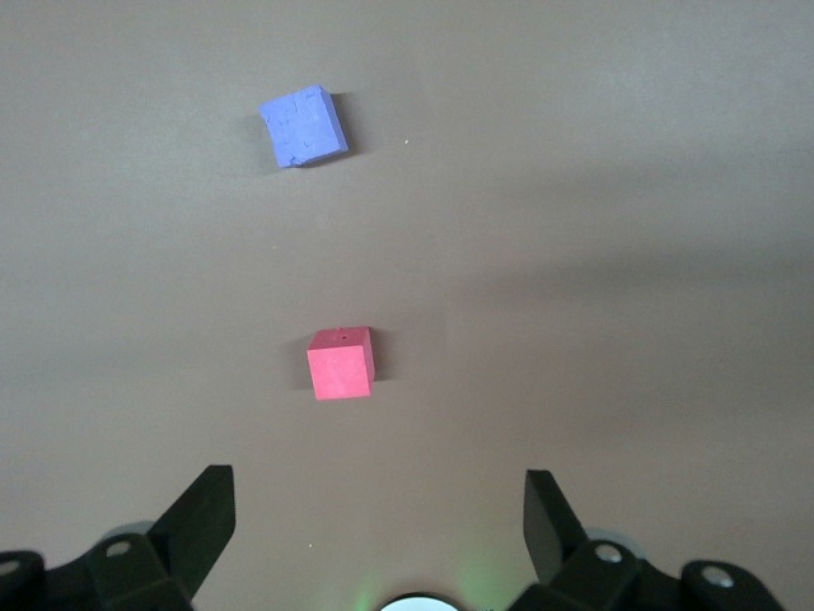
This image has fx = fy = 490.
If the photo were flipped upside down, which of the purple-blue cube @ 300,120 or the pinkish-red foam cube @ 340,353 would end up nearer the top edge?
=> the pinkish-red foam cube
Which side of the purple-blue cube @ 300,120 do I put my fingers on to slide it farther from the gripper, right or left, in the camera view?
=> right
